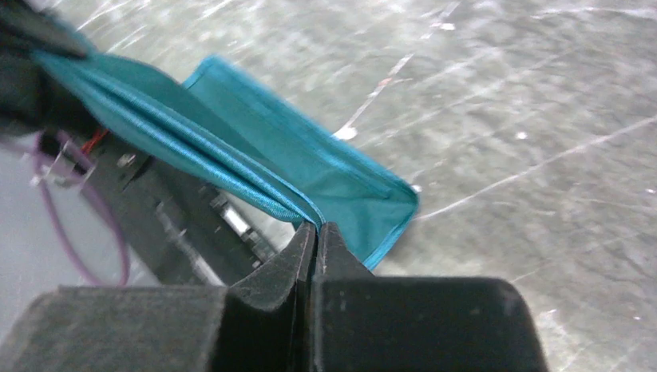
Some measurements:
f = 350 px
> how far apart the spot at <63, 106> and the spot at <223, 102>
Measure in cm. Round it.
16 centimeters.
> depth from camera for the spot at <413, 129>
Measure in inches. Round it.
12 inches.
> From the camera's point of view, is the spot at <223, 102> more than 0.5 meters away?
No.
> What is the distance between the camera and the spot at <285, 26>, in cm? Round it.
34 centimeters.
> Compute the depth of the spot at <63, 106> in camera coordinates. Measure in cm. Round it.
34 centimeters.
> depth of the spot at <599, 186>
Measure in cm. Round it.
26 centimeters.
